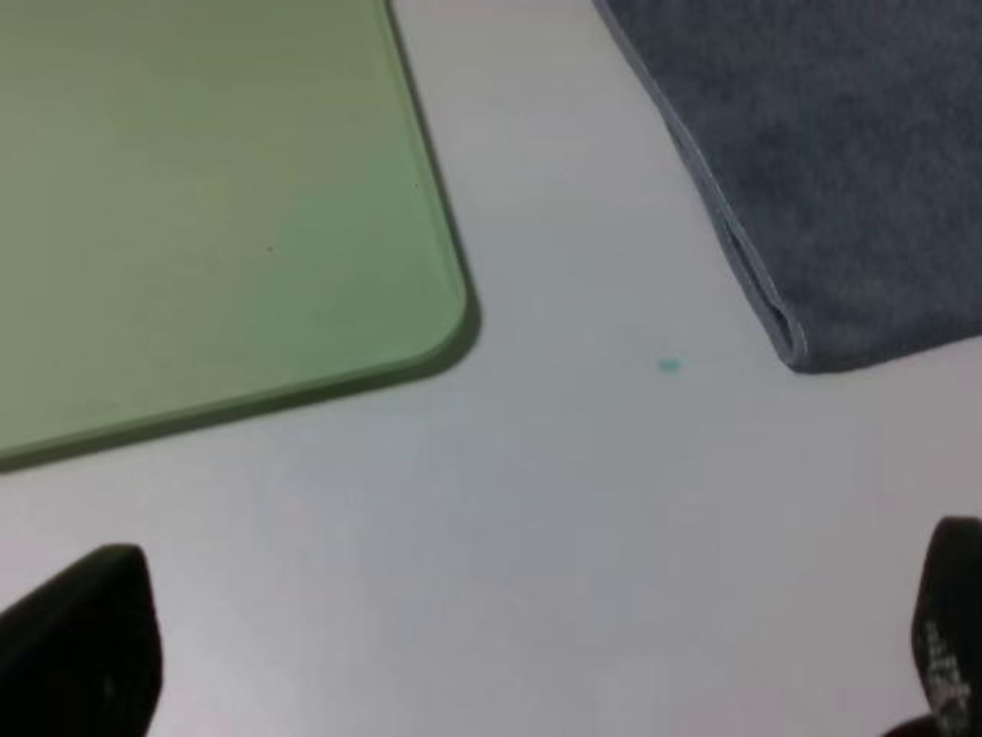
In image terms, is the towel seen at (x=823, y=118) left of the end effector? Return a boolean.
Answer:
False
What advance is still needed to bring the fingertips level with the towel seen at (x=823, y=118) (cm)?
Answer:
39.2 cm.
